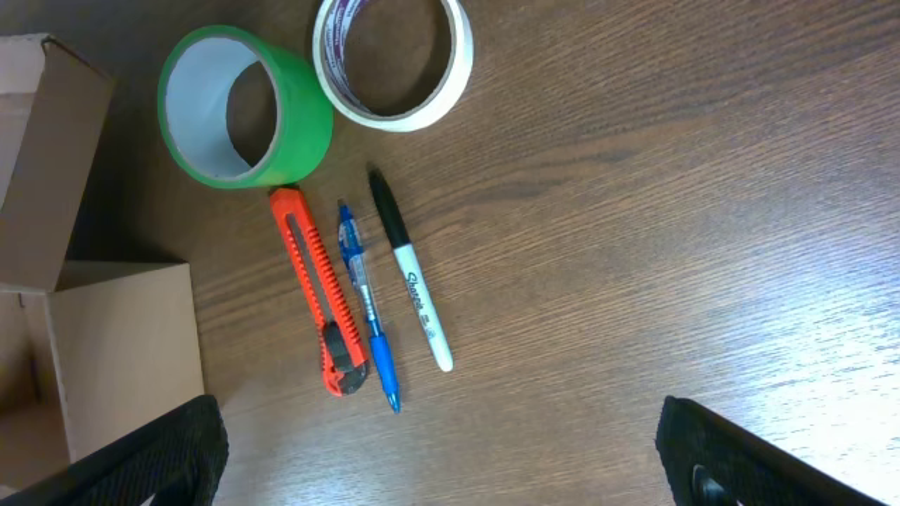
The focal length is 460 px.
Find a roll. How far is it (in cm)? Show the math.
Pixel: (220, 49)
Opposite edges: (245, 33), (245, 187)
Size in the image = 187 - 33 = 154 px
Physical size ~ 8.4 cm
Distance from the camera = focal length * physical size / size in the image = 460 * 8.4 / 154 = 25.1 cm
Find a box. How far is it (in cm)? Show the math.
Pixel: (54, 89)
Opposite edges: (56, 41), (56, 284)
Size in the image = 284 - 41 = 243 px
Physical size ~ 13.5 cm
Distance from the camera = focal length * physical size / size in the image = 460 * 13.5 / 243 = 25.6 cm
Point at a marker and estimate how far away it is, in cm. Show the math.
Pixel: (391, 219)
Opposite edges: (372, 167), (448, 370)
Size in the image = sqrt((448 - 372)**2 + (370 - 167)**2) = 217 px
Physical size ~ 14.1 cm
Distance from the camera = focal length * physical size / size in the image = 460 * 14.1 / 217 = 29.9 cm
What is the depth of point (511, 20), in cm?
25.8
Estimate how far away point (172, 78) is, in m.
0.264
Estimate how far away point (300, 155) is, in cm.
27.7
